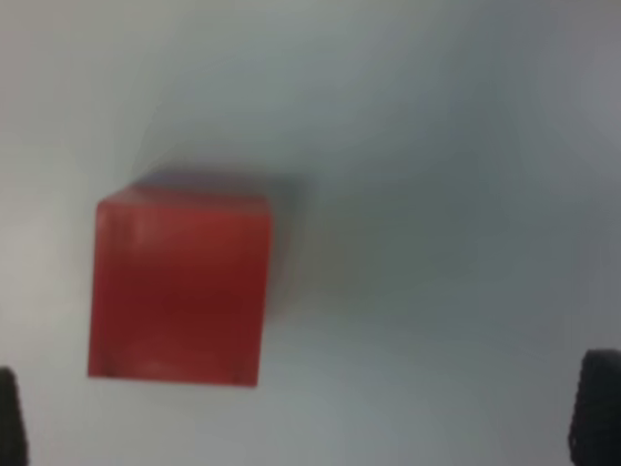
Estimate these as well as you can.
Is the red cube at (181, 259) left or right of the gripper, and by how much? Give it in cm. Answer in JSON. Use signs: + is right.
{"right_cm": -2.1}
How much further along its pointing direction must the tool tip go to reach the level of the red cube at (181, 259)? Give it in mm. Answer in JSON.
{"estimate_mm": 41}
